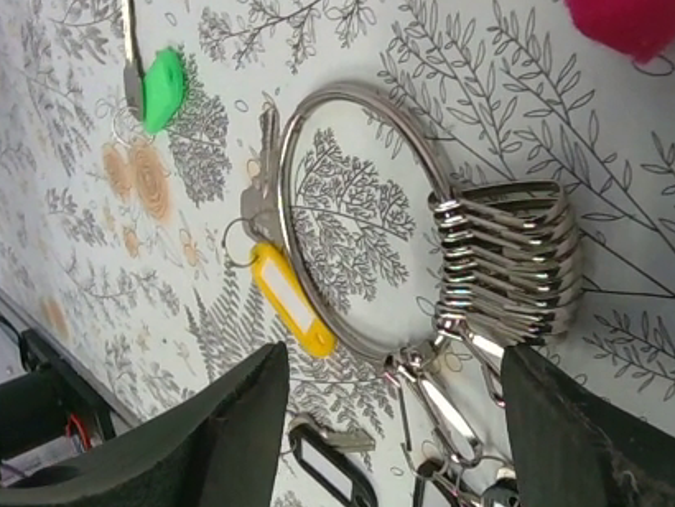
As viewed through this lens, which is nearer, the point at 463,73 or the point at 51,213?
the point at 463,73

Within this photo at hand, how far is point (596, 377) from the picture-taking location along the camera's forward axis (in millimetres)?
140

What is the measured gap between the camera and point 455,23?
0.144 metres

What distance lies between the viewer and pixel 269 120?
21.2cm

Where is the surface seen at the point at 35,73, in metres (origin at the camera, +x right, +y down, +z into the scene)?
(-0.177, -0.106, 0.399)

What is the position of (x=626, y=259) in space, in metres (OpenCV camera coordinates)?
(0.059, 0.001, 0.126)

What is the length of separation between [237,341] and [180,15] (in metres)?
0.133

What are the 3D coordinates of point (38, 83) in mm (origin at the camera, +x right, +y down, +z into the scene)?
(-175, -100, 399)

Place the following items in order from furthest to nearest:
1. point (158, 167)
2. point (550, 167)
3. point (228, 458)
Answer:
point (158, 167) → point (550, 167) → point (228, 458)

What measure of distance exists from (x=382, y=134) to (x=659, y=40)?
0.084 meters

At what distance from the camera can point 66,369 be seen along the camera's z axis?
0.557 metres

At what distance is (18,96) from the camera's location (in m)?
0.439

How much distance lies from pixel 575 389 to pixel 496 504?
3.39 inches

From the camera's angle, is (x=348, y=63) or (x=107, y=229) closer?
(x=348, y=63)

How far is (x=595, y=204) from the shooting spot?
0.421ft

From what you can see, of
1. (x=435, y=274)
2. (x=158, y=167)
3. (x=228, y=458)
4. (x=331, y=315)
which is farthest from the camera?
(x=158, y=167)

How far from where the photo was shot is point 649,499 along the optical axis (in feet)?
0.198

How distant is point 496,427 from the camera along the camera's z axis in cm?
17.1

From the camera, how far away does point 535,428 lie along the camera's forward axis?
0.110 metres

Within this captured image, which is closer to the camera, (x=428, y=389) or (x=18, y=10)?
(x=428, y=389)

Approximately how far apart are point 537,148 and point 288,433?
0.555ft

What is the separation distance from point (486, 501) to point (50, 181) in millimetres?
368

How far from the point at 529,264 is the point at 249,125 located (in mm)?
123
